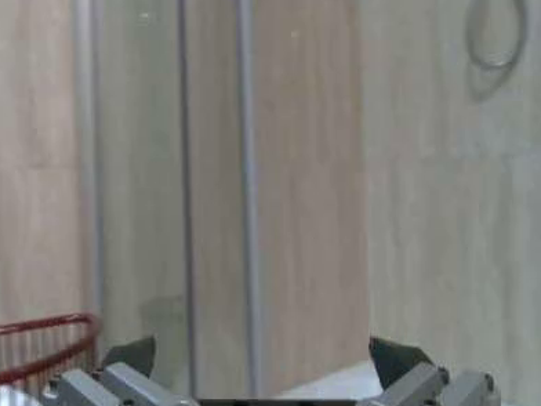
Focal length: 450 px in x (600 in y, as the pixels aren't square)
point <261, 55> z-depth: 1110 mm
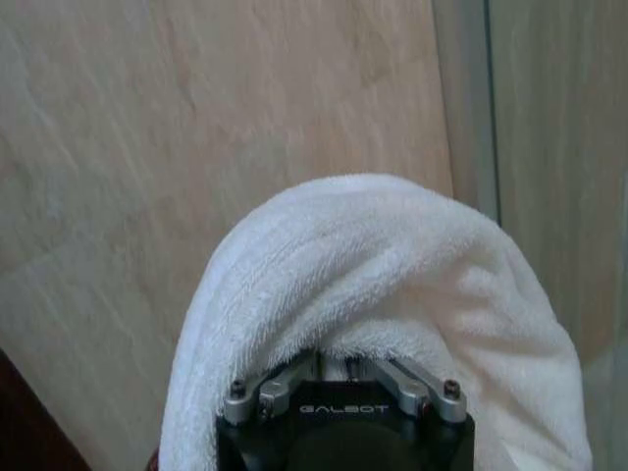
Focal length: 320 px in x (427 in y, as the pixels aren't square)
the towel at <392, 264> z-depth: 143 mm
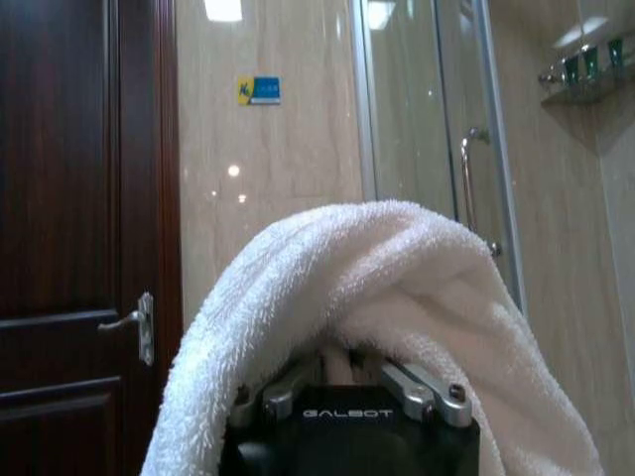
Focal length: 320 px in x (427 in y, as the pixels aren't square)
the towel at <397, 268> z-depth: 141 mm
